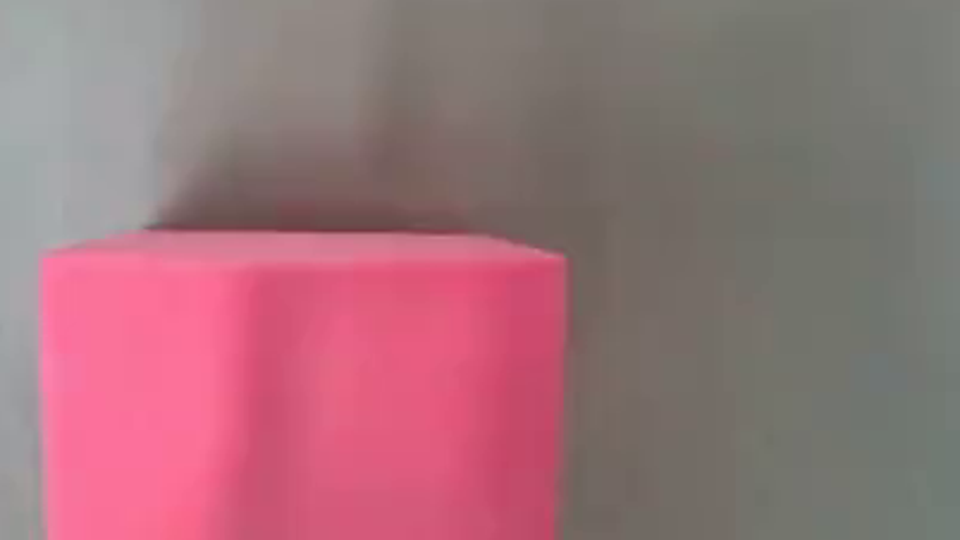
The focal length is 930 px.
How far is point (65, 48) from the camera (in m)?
0.156
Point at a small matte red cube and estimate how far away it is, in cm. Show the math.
Pixel: (302, 428)
Opposite edges: (46, 481), (555, 481)
Span in pixels = 555 - 46 = 509 px
True span: about 5.7 cm
Depth = focal length * true span / span in pixels = 930 * 5.7 / 509 = 10.4 cm
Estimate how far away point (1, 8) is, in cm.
15.4
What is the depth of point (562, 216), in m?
0.166
